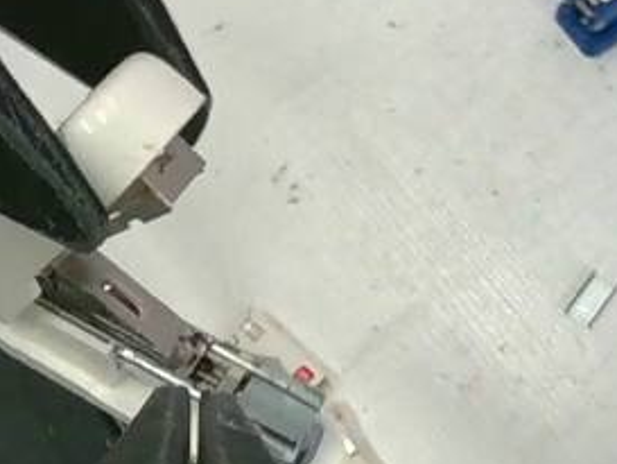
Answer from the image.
(1) Please tell me the depth of the surface at <563, 453> as seen from the camera.
Solution: 0.415 m
(2) From the surface at <71, 102>, how far is the surface at <392, 5>?
Solution: 0.191 m
(3) whats closer to the camera the surface at <426, 385> or the surface at <14, 148>
Solution: The surface at <14, 148>
(4) From the camera, how far is the surface at <392, 5>?
Solution: 0.493 m
(5) Quick check: how far is the surface at <591, 288> from the surface at <563, 453>?
Solution: 0.078 m
(6) In this picture, how far from the camera is the surface at <550, 48>?
Solution: 0.469 m
(7) In this picture, how far from the camera is the surface at <591, 288>?
Solution: 0.432 m
(8) How distant is the surface at <550, 48> from the surface at <426, 385>?
Solution: 0.181 m
